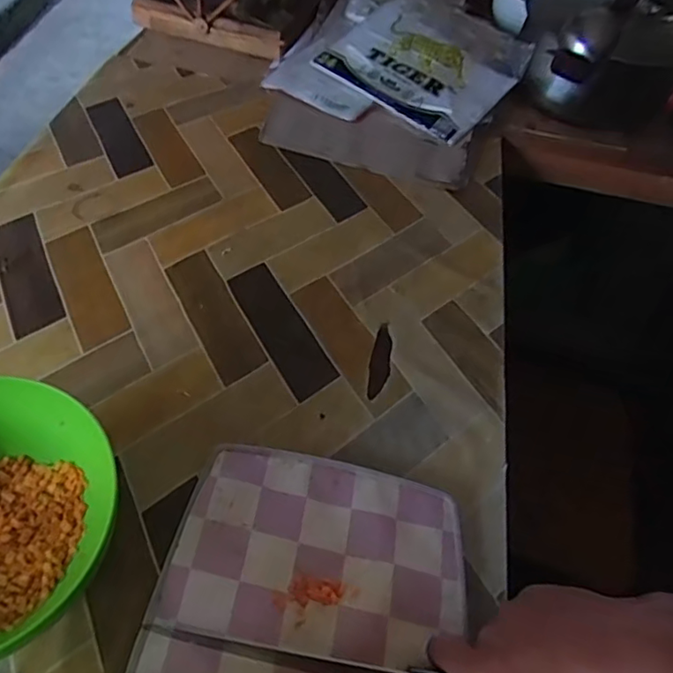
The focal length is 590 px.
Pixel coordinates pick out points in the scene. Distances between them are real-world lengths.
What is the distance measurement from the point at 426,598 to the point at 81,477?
0.879 feet

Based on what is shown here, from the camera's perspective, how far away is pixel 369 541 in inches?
17.75

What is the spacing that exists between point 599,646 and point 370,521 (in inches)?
6.67

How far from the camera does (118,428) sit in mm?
483

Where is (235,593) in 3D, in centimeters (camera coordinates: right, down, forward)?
(-7.2, 18.2, 41.3)

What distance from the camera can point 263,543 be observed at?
0.43 meters

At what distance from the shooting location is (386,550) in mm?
447

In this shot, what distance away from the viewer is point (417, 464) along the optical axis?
0.52 metres

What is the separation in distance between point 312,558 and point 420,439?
0.495 ft

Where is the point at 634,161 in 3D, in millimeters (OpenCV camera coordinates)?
(410, -243, 866)

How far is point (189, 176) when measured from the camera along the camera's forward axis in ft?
2.35

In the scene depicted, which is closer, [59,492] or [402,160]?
[59,492]

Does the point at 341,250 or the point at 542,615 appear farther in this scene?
the point at 341,250

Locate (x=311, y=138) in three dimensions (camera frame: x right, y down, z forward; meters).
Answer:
(-0.035, -0.271, 0.807)

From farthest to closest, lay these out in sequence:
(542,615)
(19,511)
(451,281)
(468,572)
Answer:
(451,281) > (468,572) > (19,511) > (542,615)

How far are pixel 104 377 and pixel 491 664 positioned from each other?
377 mm

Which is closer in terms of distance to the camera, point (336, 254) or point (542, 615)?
point (542, 615)

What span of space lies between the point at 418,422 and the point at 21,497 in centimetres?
33.4

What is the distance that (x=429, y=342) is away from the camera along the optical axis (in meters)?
0.61

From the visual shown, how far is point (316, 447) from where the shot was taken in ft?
1.71

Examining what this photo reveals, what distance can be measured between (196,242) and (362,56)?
407mm

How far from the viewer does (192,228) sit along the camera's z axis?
25.65 inches

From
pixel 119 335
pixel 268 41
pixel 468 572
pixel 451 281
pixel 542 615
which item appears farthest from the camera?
pixel 268 41
